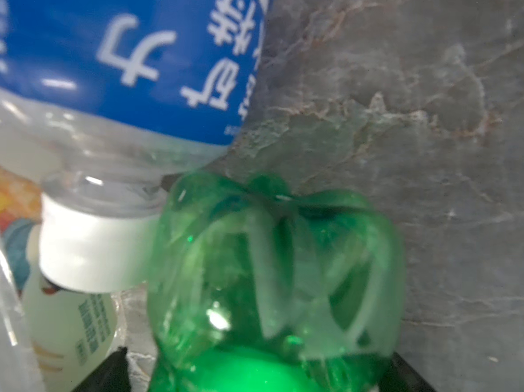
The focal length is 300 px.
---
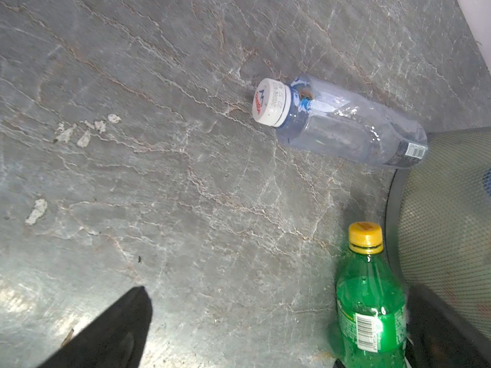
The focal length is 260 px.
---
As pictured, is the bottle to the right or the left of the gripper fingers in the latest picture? right
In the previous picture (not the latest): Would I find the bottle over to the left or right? left
